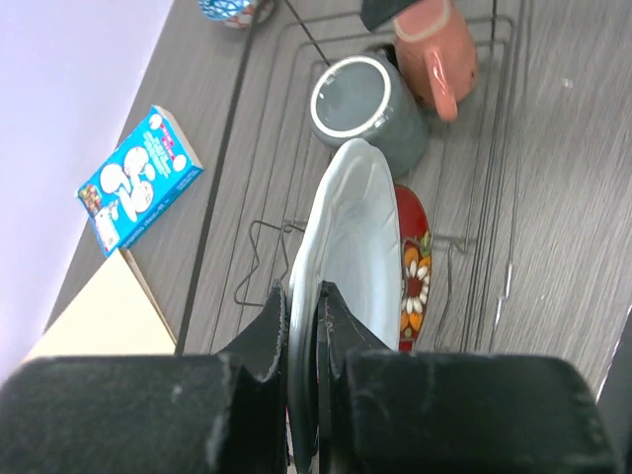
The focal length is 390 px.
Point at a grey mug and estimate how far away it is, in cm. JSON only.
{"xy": [360, 99], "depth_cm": 31.2}
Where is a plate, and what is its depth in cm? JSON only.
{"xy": [350, 249], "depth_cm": 18.0}
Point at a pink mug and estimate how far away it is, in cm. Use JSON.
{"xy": [435, 48], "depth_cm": 30.3}
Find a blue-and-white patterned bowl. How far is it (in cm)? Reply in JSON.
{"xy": [235, 14], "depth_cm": 48.2}
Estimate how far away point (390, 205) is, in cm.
19.3
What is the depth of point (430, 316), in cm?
36.0
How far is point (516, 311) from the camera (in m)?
0.329
